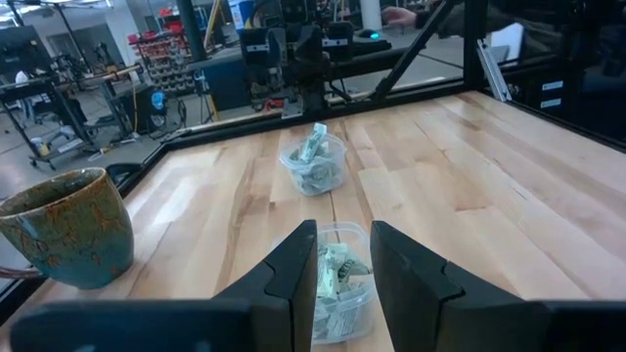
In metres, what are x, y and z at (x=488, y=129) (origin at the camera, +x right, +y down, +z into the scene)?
(0.268, -0.077, 0.489)

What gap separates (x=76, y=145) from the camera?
3399mm

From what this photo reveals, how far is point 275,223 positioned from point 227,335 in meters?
0.35

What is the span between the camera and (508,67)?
0.66m

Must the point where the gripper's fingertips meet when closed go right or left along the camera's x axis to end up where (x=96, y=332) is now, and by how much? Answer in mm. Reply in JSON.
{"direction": "left", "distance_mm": 35}

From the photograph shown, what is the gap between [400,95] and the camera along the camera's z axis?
26.81 inches

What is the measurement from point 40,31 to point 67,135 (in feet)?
3.47

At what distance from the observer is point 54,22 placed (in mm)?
3243

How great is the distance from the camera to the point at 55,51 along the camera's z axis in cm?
331.4

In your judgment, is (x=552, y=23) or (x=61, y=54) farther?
(x=61, y=54)

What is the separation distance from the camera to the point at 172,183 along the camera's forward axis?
523 mm

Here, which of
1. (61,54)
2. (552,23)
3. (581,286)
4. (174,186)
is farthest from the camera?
(61,54)

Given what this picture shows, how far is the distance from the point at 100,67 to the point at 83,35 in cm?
34.2

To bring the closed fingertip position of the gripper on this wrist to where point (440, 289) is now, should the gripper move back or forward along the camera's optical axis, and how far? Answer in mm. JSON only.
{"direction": "back", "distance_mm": 48}

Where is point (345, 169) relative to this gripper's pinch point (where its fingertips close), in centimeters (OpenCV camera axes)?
(3.3, -3.3, 35.4)

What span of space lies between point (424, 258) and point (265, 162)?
461mm

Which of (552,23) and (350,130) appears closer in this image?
(350,130)

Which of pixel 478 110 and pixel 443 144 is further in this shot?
pixel 478 110

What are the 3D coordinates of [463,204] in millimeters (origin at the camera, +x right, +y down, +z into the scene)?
(162, 28, 347)

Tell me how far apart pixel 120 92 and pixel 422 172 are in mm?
3757

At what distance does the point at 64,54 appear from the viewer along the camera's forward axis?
332.4cm

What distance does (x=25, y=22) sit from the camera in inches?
123.84

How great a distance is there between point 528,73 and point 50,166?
393.5 centimetres

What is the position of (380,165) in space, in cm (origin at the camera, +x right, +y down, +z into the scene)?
(9.2, -1.9, 45.3)

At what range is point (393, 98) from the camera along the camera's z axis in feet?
2.23

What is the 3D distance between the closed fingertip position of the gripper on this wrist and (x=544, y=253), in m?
0.25

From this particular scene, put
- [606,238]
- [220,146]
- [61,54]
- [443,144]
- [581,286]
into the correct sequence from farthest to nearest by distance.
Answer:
[61,54], [220,146], [443,144], [606,238], [581,286]
